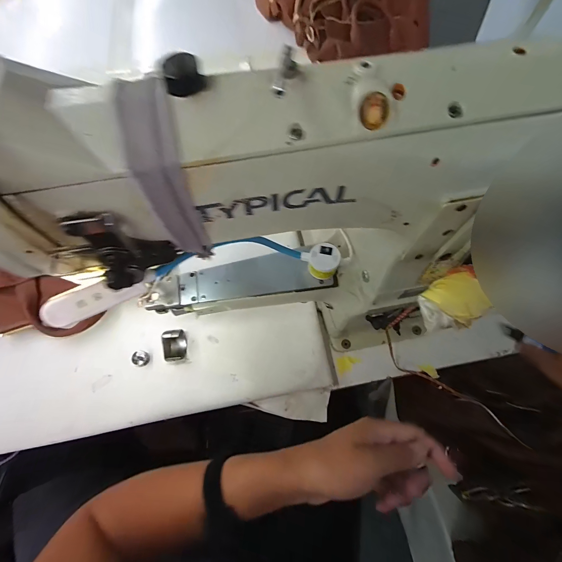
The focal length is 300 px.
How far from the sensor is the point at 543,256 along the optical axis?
0.385m

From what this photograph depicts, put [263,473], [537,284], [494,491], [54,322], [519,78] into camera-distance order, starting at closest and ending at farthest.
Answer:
[519,78], [54,322], [263,473], [537,284], [494,491]

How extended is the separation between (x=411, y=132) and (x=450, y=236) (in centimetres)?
10.5

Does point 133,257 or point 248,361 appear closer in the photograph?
point 133,257

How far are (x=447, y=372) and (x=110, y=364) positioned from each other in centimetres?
54.4

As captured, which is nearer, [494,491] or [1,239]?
[1,239]

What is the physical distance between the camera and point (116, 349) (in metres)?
0.478

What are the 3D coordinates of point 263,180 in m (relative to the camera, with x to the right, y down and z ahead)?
(-0.010, -0.059, 0.174)

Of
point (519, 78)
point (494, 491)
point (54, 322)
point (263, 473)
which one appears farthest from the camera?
point (494, 491)

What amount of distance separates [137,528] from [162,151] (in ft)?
1.185

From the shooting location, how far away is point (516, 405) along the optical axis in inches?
18.20

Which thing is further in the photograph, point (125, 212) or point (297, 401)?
point (297, 401)

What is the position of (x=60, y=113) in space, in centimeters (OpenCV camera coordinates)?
(-10.8, -8.1, 14.5)

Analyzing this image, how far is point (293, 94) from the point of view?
15.4 cm

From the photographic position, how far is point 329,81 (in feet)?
0.520

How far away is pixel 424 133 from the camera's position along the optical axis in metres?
0.167

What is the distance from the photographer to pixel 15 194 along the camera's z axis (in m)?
0.153

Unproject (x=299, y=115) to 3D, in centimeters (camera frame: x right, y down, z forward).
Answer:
(1.0, -8.7, 15.8)

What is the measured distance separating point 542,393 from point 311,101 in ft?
1.719

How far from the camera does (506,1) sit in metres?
0.500

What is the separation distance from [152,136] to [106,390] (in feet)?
1.425

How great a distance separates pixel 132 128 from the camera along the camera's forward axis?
0.146 metres
